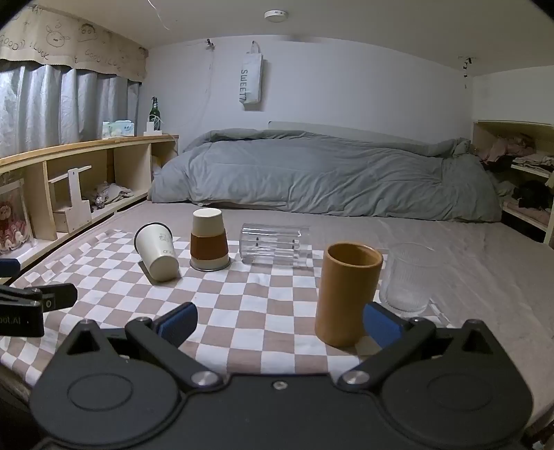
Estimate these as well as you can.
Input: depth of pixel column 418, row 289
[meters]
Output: 0.279 meters.
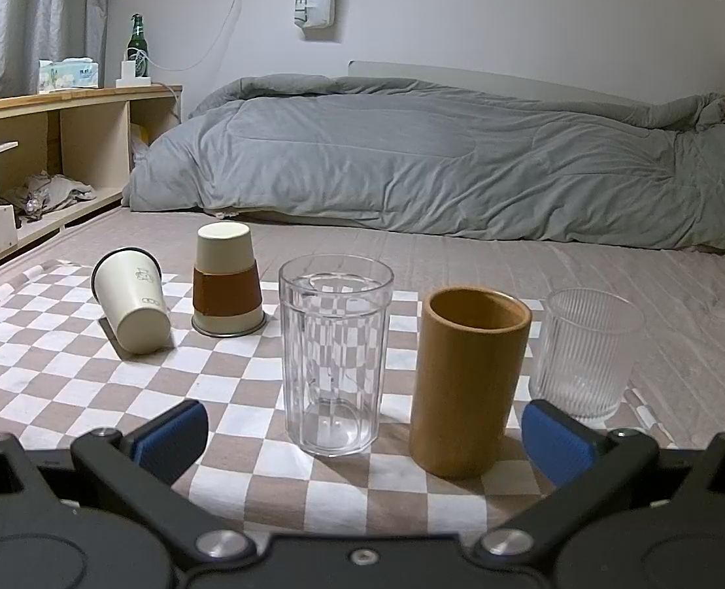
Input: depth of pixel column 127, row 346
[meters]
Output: 0.434 meters.
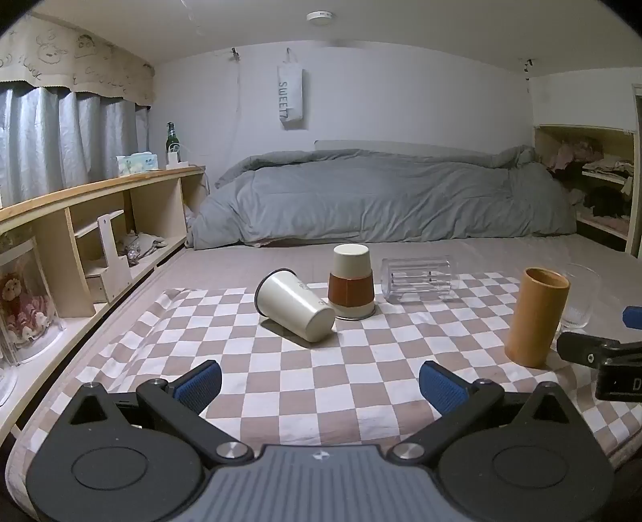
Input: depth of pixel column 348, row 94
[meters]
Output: 1.253 meters.
